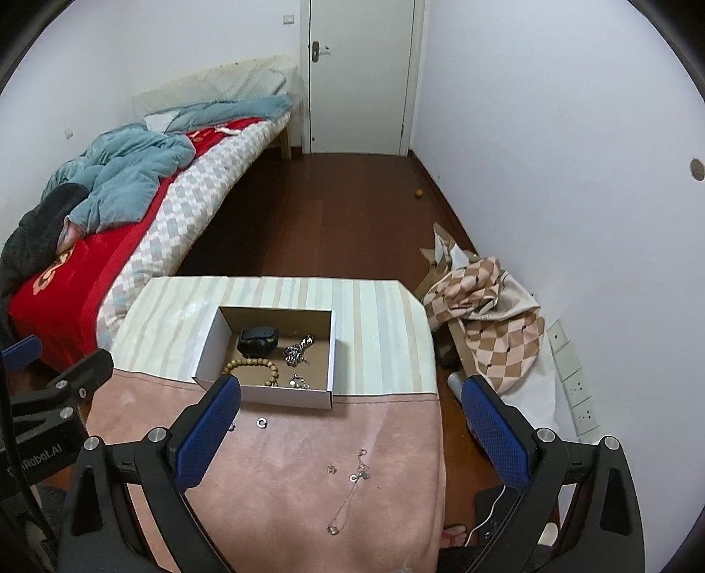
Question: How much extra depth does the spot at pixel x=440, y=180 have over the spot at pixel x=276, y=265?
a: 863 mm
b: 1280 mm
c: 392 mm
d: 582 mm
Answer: c

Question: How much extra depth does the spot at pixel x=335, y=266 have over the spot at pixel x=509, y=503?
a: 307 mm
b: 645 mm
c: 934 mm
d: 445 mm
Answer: b

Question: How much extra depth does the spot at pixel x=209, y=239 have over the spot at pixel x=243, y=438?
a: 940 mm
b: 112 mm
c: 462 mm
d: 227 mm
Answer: a

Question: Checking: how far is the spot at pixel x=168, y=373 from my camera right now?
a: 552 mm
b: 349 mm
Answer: b

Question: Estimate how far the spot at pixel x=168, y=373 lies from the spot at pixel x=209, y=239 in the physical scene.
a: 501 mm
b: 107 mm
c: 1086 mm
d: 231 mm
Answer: c

